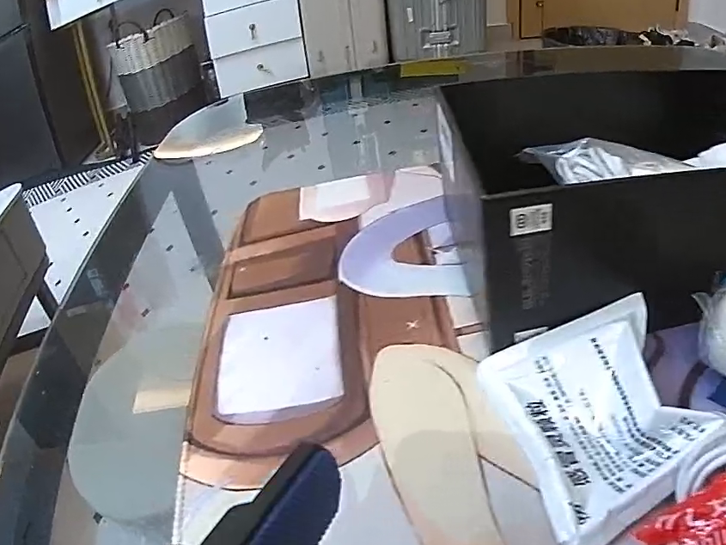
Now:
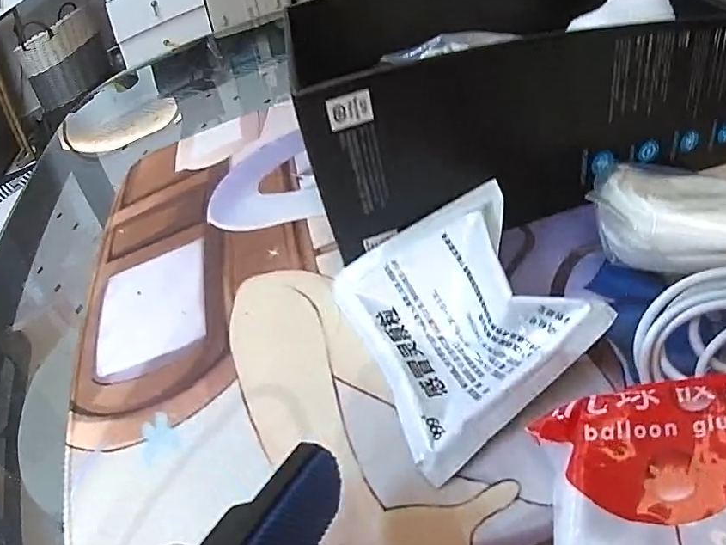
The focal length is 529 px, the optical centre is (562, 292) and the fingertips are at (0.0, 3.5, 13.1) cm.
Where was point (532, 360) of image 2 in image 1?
[671, 463]
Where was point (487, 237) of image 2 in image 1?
[634, 346]
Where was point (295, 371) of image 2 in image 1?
[440, 445]
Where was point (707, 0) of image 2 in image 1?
out of view
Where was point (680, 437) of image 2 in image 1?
out of view
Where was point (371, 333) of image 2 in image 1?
[519, 421]
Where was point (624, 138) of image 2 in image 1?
out of view
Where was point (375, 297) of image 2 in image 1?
[524, 388]
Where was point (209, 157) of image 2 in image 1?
[335, 211]
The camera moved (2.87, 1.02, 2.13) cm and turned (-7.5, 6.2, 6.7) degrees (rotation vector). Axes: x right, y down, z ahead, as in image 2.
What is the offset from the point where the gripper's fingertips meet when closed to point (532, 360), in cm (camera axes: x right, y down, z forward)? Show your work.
Match in image 1: (671, 463)
Lens distortion: too large to triangulate
Estimated depth ≈ 14.0 cm
Right of the camera = (x - centre x) * depth / focal length = (532 - 562) * 14.0 / 529 = -0.8 cm
Down from the camera = (y - centre y) * depth / focal length = (360 - 292) * 14.0 / 529 = 1.8 cm
From the fingertips = (right, down, depth) - fingertips = (-0.8, 1.8, 14.0) - (0.0, 3.5, 13.1) = (-0.8, -1.7, 0.9) cm
Would closing now pinch that exact spot? maybe
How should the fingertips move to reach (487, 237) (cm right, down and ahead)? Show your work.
Match in image 1: (634, 346)
Lens distortion: small
Corrected for the turn = (634, 346) rotated by (7.5, -6.2, -6.7) degrees = (578, 271)
Shift in x = 578 - 487 = 91 px
Pixels from centre = 578 - 562 = 16 px
Depth = (focal length * move right - pixels from centre * move ahead) / shift = (529 * 2.87 - 16 * 2.13) / 91 = (1518.23 - 34.08) / 91 = 1484.15 / 91 = 16.3 cm
Right of the camera = (x - centre x) * depth / focal length = (487 - 562) * 16.3 / 529 = -2.3 cm
Down from the camera = (y - centre y) * depth / focal length = (237 - 292) * 16.3 / 529 = -1.7 cm
From the fingertips = (right, down, depth) - fingertips = (-2.3, -1.7, 16.3) - (0.0, 3.5, 13.1) = (-2.3, -5.2, 3.2) cm
Would closing now pinch that exact spot? no
